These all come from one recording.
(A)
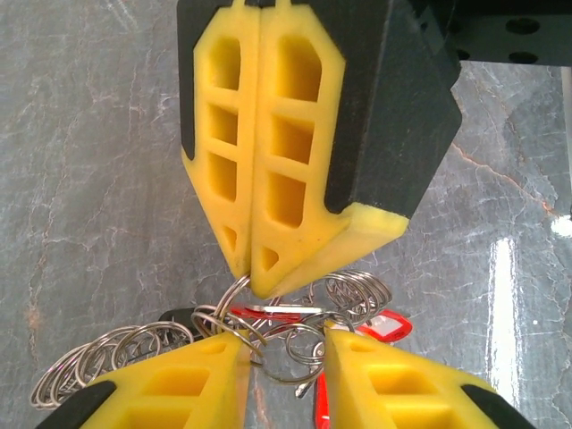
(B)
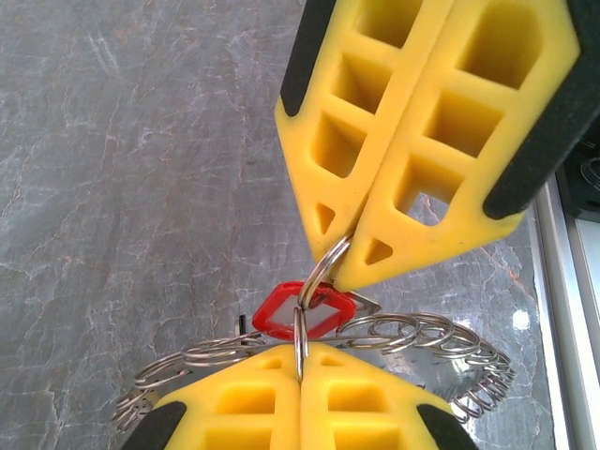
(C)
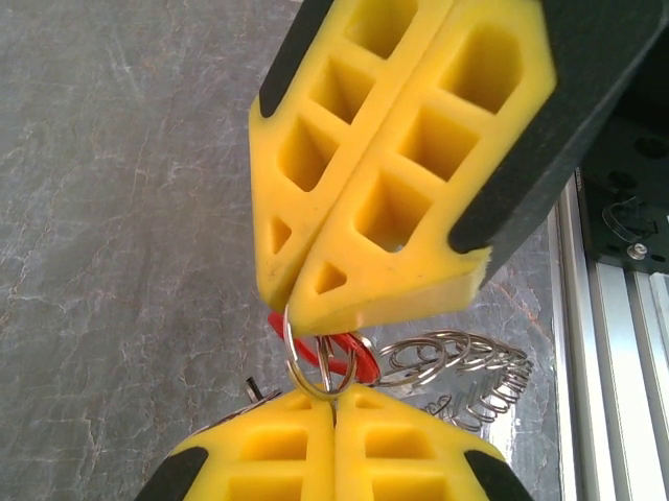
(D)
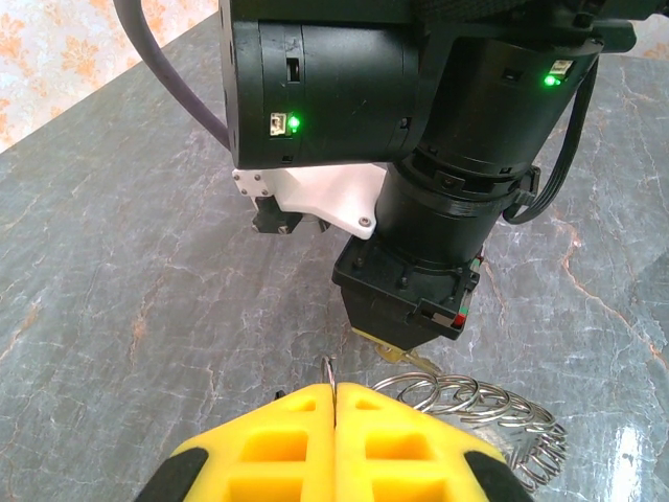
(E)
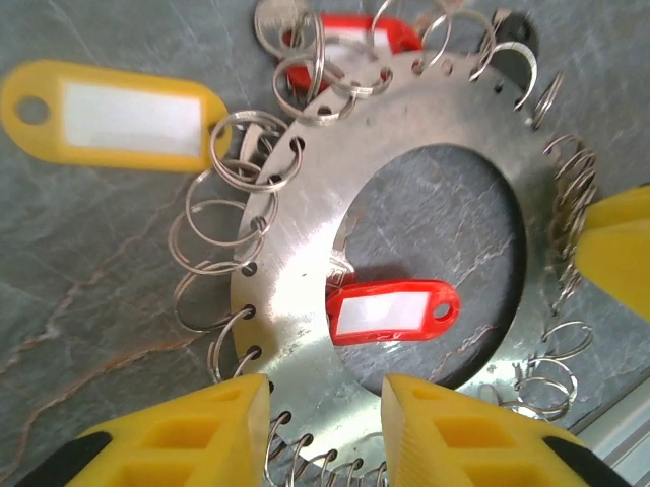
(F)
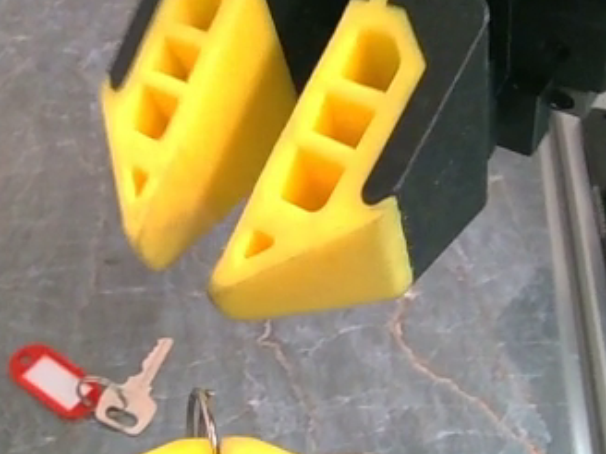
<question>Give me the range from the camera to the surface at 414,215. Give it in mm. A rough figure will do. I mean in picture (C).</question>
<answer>70 mm.</answer>
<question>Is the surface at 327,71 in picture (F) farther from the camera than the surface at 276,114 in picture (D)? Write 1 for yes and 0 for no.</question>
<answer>1</answer>
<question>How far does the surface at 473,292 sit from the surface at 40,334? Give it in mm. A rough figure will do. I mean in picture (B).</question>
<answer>284 mm.</answer>
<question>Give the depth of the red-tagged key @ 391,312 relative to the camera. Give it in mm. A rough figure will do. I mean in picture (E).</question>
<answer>123 mm.</answer>
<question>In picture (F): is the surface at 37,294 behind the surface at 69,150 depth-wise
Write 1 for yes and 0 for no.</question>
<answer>0</answer>
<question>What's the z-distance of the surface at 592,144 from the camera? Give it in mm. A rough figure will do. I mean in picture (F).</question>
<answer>484 mm.</answer>
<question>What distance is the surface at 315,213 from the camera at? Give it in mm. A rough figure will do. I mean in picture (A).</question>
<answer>67 mm.</answer>
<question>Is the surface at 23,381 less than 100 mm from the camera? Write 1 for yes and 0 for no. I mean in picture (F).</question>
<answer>0</answer>
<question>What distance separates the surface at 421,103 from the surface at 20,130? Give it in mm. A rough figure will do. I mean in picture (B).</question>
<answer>387 mm.</answer>
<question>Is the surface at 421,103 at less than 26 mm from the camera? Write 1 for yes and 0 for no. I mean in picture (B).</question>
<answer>0</answer>
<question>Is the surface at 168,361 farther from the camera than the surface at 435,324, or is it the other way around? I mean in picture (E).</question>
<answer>The surface at 435,324.</answer>
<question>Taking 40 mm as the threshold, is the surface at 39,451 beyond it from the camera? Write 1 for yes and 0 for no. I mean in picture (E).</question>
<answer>1</answer>
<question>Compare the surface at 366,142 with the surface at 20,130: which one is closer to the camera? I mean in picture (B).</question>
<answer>The surface at 366,142.</answer>
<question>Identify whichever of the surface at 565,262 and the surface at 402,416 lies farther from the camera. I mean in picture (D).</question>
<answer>The surface at 565,262.</answer>
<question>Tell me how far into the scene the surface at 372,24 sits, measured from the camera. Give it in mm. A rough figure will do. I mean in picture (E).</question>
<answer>120 mm.</answer>
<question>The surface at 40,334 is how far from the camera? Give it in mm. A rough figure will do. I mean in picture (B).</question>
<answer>228 mm.</answer>
